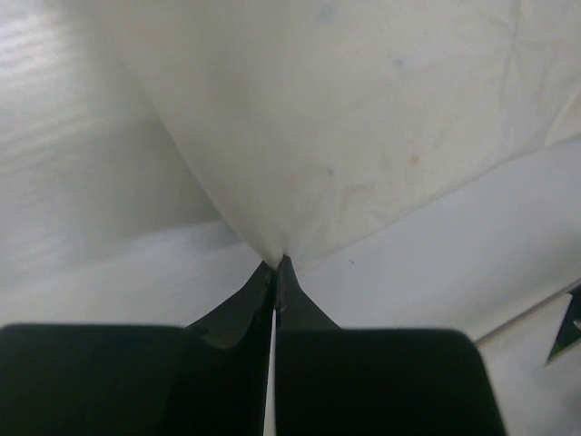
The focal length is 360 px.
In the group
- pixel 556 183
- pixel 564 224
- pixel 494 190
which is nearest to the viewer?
pixel 494 190

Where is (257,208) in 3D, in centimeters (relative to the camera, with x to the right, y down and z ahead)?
(-1.5, -0.6, 16.7)

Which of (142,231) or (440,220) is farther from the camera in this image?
(440,220)

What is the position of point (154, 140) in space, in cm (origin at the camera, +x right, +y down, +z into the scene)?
(-5.2, -3.1, 13.6)

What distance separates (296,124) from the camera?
0.153 metres

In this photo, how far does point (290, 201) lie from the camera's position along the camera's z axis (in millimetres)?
171

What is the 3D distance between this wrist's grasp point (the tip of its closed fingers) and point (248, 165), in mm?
43

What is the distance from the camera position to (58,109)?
0.393 feet

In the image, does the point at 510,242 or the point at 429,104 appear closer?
the point at 429,104

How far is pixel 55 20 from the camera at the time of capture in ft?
0.358

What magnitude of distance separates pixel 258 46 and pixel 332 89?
0.037 meters

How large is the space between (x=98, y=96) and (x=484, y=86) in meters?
0.183

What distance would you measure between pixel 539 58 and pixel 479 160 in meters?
0.061

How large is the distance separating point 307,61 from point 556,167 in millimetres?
222

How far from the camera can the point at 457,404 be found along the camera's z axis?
0.098ft

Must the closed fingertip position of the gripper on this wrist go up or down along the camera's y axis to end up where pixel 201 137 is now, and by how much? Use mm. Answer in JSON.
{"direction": "up", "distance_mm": 50}

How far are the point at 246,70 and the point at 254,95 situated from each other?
0.40 inches

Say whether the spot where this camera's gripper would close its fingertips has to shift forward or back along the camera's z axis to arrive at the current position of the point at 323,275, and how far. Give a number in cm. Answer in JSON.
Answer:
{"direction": "forward", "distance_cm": 5.9}

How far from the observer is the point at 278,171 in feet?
0.528

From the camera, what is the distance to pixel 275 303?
10.0 centimetres

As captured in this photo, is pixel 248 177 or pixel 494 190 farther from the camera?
pixel 494 190

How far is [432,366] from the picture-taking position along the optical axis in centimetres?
3.2

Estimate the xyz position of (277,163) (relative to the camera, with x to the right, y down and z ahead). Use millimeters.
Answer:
(-6, -26, 159)

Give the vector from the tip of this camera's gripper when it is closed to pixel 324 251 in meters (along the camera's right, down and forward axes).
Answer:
(0.025, 0.000, 0.048)

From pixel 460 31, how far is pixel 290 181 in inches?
4.17

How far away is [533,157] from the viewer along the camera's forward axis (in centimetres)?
23.9

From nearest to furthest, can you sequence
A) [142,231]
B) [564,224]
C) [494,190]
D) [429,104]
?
[142,231]
[429,104]
[494,190]
[564,224]
